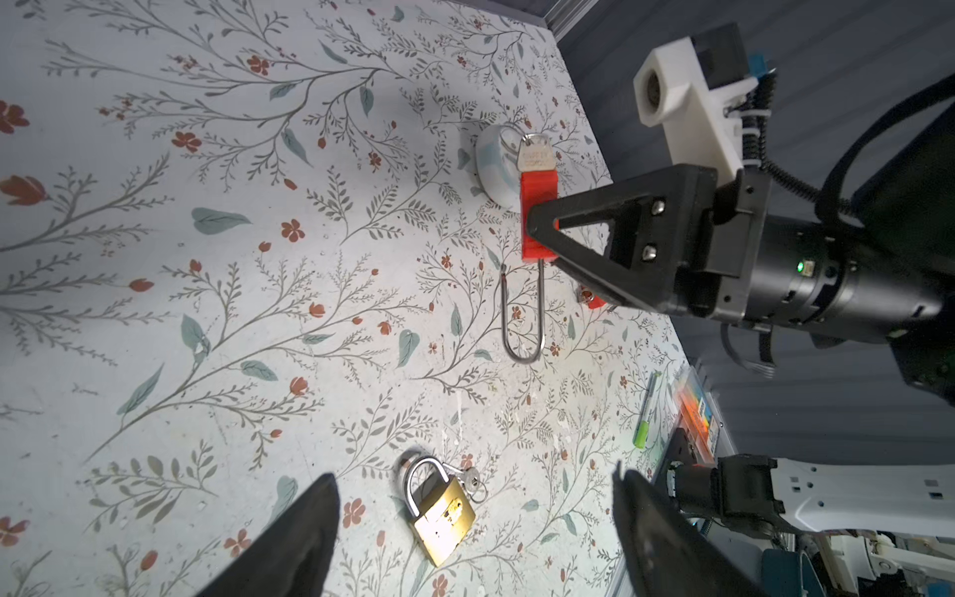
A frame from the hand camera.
Question: Does the shackle @ 540,305 have to be shifted right or left in the frame to come in line with the gripper? Answer in JSON.
Answer: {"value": "left"}

Question: i need to know: does the red lock @ 539,191 go farther from the camera or closer to the camera when it's moved to the shackle @ 540,305? Answer in JSON.
Answer: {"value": "farther"}

Question: Relative to where the red lock @ 539,191 is in the frame, is the shackle @ 540,305 up or down? Answer in JSON.
Answer: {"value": "down"}

Question: if the gripper shifts left, is it moving toward the red lock @ 539,191? Answer in JSON.
Answer: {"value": false}

